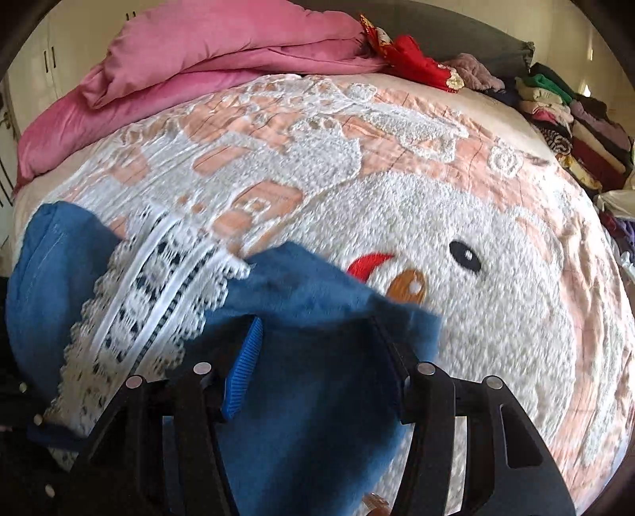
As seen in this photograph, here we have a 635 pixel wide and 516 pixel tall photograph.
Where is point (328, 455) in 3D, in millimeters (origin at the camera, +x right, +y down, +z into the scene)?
(6, 80, 76)

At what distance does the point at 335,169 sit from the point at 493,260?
0.154 meters

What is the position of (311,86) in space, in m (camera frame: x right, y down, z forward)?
(-0.007, -0.327, 0.370)

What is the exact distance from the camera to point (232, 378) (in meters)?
0.070

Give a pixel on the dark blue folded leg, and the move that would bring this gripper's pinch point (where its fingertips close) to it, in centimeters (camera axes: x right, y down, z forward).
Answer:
(309,397), offset (-0.3, 2.0, -3.9)

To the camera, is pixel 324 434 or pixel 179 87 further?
pixel 179 87

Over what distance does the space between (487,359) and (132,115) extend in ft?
2.263

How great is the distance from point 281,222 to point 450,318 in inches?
4.89

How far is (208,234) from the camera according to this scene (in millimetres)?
157

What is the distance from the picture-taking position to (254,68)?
0.466m

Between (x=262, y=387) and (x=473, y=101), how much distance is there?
1.071 meters

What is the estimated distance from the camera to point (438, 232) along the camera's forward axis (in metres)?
0.167

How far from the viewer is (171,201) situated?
179 mm

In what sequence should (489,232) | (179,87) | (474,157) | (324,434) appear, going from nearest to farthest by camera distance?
(324,434), (489,232), (474,157), (179,87)

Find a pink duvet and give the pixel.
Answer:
(198, 60)

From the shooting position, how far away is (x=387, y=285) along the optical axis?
0.452 ft

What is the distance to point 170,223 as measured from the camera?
10.1 cm

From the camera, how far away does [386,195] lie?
186mm

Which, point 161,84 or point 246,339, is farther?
point 161,84
